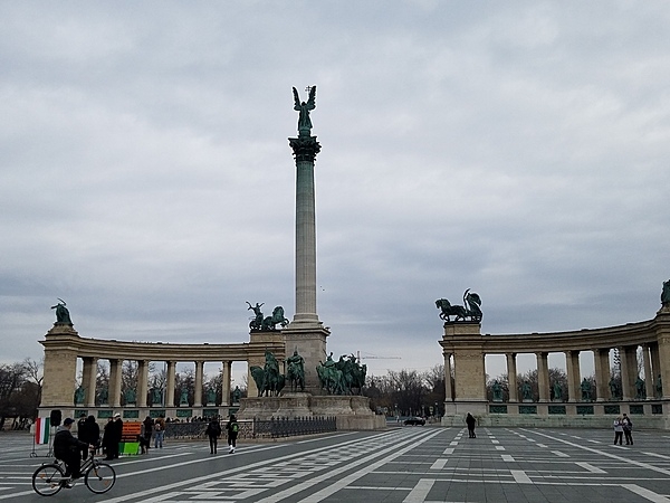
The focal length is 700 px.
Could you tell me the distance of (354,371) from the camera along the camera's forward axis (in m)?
57.3

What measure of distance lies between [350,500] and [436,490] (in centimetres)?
275

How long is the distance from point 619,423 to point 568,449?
6.41 metres

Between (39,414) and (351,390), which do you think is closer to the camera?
(351,390)

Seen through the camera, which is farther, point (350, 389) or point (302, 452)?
point (350, 389)

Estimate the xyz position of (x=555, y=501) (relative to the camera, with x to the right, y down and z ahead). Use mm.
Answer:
(4896, 5540, 15602)

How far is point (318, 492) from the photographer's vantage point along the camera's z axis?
55.7 feet

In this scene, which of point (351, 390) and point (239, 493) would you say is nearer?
point (239, 493)

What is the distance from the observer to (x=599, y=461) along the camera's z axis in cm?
2694

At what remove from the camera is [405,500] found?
15.5 m

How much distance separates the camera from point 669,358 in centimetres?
6506

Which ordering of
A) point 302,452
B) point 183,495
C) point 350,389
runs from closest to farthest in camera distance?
1. point 183,495
2. point 302,452
3. point 350,389

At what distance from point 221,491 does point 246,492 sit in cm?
66

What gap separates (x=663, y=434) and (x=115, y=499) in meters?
47.7

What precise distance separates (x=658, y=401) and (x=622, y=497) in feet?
183

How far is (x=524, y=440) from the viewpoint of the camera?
42.4 metres

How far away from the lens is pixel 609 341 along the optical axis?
248ft

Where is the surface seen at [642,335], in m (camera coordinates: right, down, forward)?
(31.00, 8.49, 70.81)

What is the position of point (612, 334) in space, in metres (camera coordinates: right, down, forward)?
(29.44, 8.83, 74.56)

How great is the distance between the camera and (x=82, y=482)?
64.3 ft

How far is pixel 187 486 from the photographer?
59.8ft

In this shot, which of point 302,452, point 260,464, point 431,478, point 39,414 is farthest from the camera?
point 39,414

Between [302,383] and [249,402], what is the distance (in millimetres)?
4492
